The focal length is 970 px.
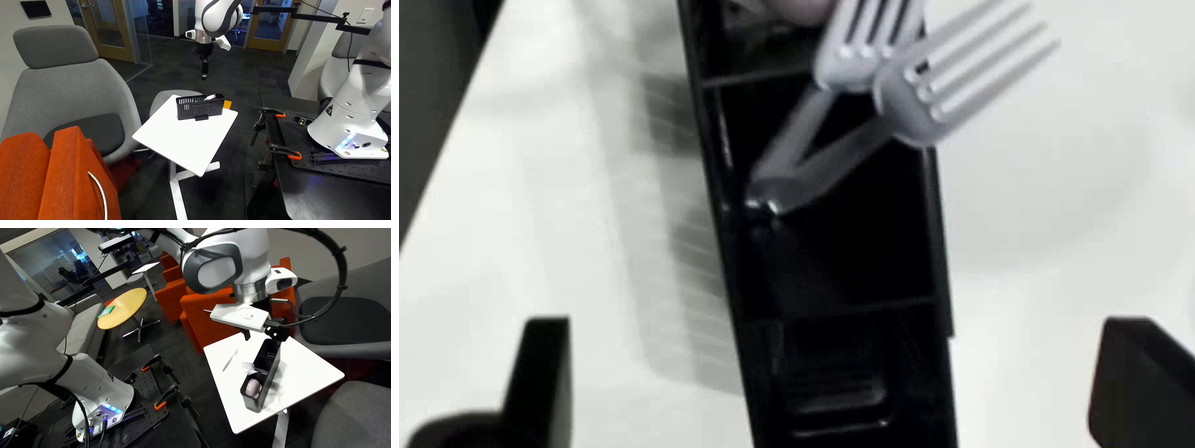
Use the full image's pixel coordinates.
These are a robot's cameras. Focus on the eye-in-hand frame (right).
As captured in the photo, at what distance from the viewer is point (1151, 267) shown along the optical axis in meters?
0.429

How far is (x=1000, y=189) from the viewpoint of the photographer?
41.1 centimetres

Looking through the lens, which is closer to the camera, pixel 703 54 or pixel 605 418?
pixel 703 54

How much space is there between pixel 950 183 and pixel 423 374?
0.251 meters

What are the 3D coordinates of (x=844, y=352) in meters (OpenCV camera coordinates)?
(0.019, 0.055, 0.418)

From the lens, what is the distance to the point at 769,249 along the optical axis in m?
0.370

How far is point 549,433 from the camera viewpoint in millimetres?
123

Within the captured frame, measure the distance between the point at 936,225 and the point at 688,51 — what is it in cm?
9.2

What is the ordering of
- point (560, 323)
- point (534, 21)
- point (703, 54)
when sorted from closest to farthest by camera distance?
point (560, 323) < point (703, 54) < point (534, 21)

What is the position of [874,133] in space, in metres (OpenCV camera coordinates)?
(0.023, -0.028, 0.308)

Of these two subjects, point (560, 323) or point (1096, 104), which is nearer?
point (560, 323)

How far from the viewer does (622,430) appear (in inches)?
17.06

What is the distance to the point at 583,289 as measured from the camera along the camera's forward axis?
422 millimetres

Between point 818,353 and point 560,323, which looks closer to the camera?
point 560,323

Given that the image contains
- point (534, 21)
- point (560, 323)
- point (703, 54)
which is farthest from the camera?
point (534, 21)

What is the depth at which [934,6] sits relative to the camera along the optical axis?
1.252 feet

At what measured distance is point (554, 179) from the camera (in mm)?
410

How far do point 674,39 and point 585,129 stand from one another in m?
0.054

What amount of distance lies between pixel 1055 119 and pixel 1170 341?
0.851 feet

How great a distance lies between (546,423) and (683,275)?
304 millimetres

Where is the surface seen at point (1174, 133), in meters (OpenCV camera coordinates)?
(0.146, -0.036, 0.410)

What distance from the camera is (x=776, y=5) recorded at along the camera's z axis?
11.86 inches

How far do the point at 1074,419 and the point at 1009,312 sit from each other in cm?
6.2
